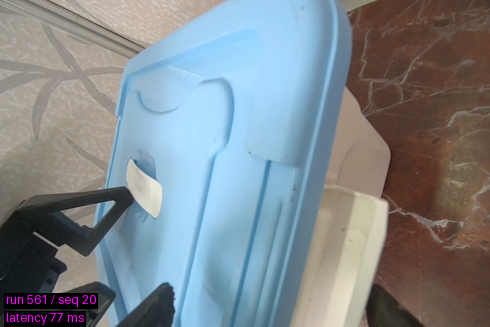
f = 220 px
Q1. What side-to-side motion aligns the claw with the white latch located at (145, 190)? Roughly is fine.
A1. left: 9cm

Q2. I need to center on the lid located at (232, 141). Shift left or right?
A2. left

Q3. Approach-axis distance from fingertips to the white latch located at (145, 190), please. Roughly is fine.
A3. approx. 8cm

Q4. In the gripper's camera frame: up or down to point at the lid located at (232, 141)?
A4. up

